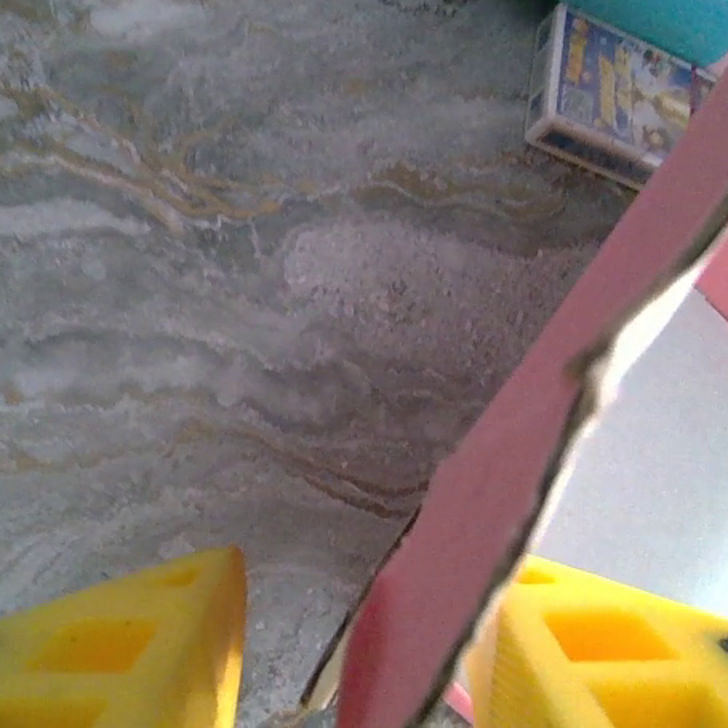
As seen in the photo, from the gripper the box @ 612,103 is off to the right.
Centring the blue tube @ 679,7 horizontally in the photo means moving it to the left.
